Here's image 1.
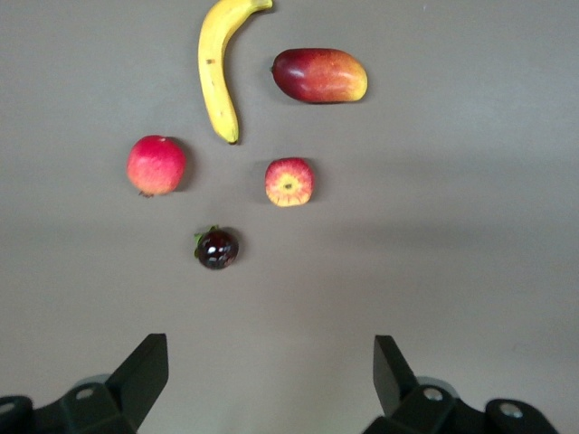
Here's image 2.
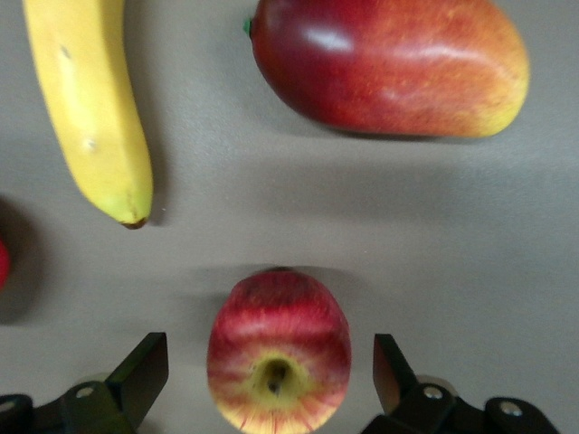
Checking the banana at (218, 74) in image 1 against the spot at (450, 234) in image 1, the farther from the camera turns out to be the spot at (450, 234) in image 1.
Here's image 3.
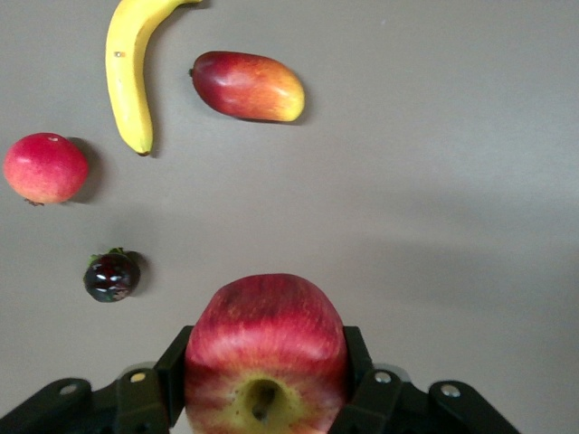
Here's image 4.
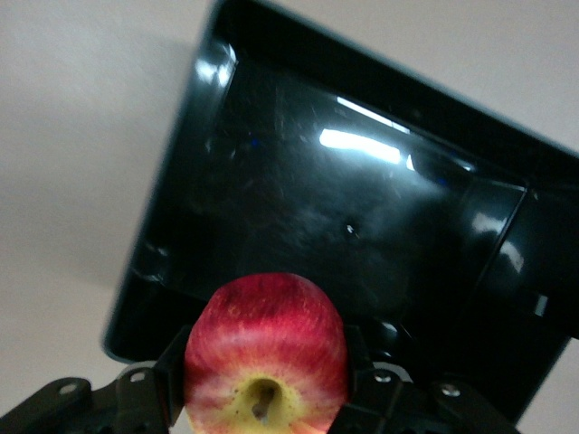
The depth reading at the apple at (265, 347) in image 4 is 0.120 metres.
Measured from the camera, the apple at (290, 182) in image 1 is 0.450 metres away.
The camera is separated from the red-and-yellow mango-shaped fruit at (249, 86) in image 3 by 0.346 metres.
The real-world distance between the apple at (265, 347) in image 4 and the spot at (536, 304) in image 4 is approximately 0.310 metres.
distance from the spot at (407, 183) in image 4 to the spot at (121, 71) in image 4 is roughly 0.290 metres
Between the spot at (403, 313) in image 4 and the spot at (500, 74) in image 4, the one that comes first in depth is the spot at (500, 74) in image 4.
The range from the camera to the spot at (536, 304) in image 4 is 0.321 metres.
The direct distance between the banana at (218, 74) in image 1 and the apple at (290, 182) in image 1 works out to 0.168 metres.
